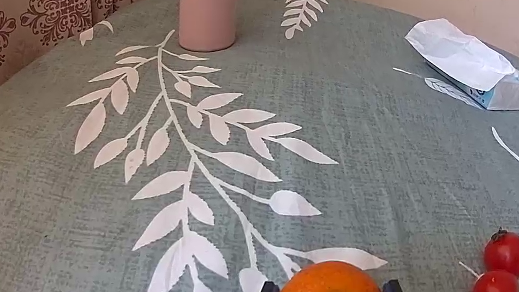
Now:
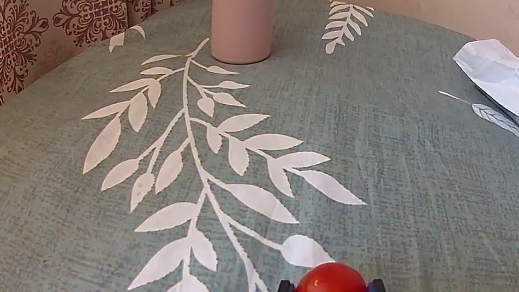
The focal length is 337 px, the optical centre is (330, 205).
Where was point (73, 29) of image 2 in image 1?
[40, 28]
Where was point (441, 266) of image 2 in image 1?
[410, 210]
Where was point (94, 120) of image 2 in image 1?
[78, 106]
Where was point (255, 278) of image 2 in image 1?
[249, 228]
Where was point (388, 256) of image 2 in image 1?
[362, 204]
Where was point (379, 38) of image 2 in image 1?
[333, 22]
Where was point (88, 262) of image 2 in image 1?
[90, 231]
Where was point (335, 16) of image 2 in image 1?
[292, 4]
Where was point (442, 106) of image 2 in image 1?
[397, 80]
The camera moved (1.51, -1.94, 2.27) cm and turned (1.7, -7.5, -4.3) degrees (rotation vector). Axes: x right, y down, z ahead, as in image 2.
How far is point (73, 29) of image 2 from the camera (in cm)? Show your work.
In image 1: (40, 28)
Lens distortion: too large to triangulate
Estimated depth: about 31.6 cm
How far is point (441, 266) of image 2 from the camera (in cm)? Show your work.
In image 1: (410, 210)
Lens distortion: too large to triangulate
Estimated depth: about 17.7 cm
